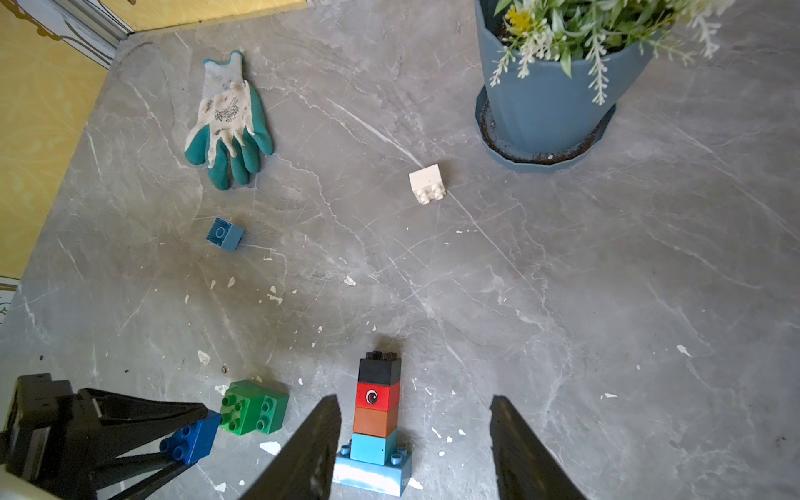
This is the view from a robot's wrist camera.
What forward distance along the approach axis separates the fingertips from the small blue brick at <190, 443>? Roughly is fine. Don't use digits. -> six centimetres
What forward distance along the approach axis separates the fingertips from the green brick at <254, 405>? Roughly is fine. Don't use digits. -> twelve centimetres
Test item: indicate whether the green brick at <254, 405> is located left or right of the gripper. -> left
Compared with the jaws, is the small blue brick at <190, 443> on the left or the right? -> left
